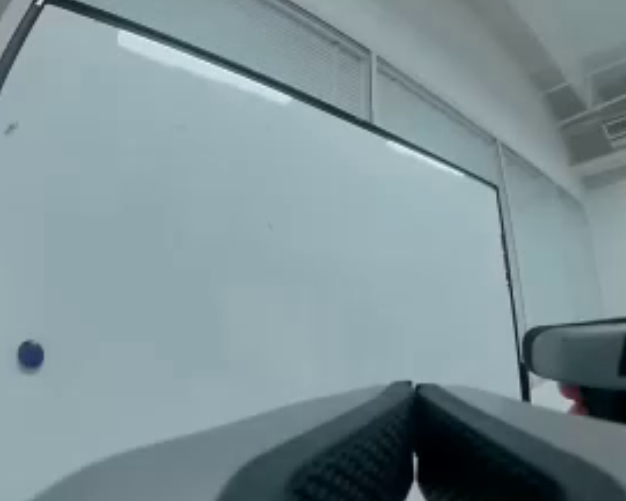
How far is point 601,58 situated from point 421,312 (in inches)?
129.22

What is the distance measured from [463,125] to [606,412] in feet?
6.36

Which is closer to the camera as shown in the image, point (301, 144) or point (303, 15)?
point (301, 144)

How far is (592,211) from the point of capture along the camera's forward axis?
10.350 feet

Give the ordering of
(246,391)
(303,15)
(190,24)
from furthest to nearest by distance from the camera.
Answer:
(303,15) > (190,24) > (246,391)

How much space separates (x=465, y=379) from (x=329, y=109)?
0.71 m

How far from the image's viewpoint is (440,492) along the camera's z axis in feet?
0.29

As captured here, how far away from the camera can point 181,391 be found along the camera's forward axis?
465mm

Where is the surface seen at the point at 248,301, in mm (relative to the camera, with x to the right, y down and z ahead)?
(-98, 76, 542)

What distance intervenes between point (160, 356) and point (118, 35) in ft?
1.54

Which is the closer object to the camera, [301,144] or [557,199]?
[301,144]

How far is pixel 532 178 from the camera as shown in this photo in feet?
7.43

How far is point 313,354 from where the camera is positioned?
22.98 inches

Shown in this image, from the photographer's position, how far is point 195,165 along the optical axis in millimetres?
528

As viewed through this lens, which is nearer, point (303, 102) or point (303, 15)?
point (303, 102)

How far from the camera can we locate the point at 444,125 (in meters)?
1.64

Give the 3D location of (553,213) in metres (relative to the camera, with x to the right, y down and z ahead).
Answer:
(1.990, -0.284, 2.441)

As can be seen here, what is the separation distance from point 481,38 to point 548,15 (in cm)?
59.1

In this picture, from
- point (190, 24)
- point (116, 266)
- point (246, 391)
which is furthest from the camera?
point (190, 24)

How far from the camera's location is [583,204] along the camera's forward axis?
3121 millimetres

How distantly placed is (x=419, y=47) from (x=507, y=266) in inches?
52.34

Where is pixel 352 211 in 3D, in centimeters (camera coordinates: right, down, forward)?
(7.5, -7.7, 68.4)

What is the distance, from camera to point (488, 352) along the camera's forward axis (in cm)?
86.0
